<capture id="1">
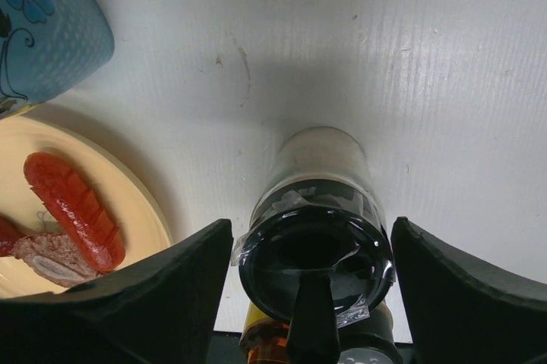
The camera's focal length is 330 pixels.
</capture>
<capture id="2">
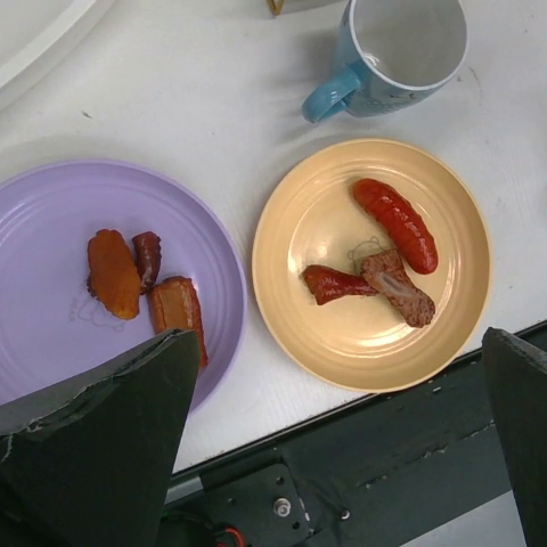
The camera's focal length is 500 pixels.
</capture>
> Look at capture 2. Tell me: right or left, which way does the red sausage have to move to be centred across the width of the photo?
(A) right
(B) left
B
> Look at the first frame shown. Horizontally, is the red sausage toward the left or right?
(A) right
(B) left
B
